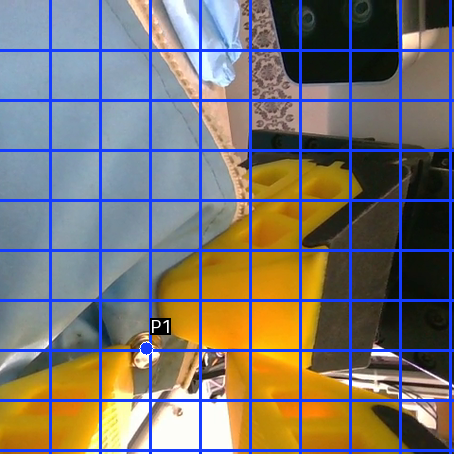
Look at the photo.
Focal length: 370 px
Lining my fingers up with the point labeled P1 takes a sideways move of 8 mm left.
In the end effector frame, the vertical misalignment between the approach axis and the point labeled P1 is 6 mm up.
